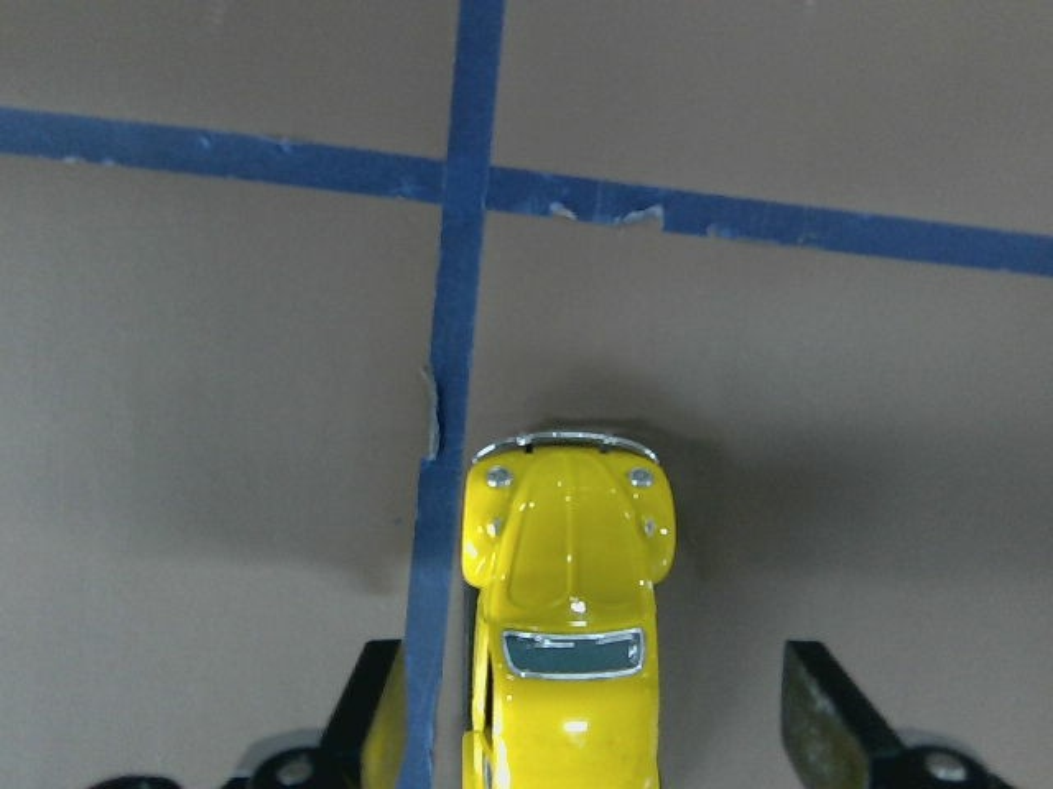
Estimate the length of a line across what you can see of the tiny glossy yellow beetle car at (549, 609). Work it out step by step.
Physical span ≈ 3.8 cm
Endpoints: (476, 609), (654, 609)
Span in the image = 654 - 476 = 178 px
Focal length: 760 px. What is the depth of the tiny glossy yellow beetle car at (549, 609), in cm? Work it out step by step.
Distance from the camera = focal length * physical span / span in the image = 760 * 3.8 / 178 = 16.2 cm
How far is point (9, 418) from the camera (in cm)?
17.3
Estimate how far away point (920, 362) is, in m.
0.188
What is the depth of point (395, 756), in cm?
14.1
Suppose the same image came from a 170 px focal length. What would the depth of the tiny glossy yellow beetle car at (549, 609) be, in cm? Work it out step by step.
Distance from the camera = focal length * physical span / span in the image = 170 * 3.8 / 178 = 3.6 cm
